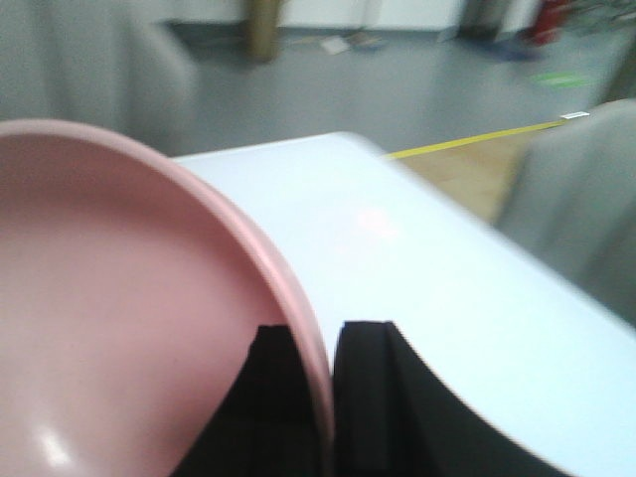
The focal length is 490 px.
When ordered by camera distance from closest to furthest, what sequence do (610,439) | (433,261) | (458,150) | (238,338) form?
1. (238,338)
2. (610,439)
3. (433,261)
4. (458,150)

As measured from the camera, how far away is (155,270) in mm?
151

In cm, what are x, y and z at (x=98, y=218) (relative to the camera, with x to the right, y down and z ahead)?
(-6.3, -0.3, 14.4)

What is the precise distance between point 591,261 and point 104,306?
1202mm

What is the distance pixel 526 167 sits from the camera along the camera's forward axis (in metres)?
1.090

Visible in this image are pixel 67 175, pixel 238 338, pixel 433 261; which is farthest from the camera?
pixel 433 261

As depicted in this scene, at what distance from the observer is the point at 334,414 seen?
0.094 meters

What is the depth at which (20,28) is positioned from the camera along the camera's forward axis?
0.793 metres

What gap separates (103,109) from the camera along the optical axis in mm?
960

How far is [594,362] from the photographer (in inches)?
23.41

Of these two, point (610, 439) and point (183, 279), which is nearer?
point (183, 279)

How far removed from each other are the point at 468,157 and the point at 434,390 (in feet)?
9.700

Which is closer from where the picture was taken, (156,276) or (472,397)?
(156,276)

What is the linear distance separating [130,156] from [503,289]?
0.640 m

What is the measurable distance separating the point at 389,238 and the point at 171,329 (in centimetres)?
56.5

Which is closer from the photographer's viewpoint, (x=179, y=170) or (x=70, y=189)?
(x=179, y=170)

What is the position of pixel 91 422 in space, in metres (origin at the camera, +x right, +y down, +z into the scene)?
(-0.071, 0.062, 0.158)

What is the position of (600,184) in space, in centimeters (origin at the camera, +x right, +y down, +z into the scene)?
(62.3, -9.4, 107.6)

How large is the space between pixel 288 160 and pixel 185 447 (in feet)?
2.231

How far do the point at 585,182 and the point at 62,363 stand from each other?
3.809 ft

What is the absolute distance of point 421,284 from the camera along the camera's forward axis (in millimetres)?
638

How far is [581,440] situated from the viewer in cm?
50.2

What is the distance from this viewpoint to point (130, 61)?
37.20 inches
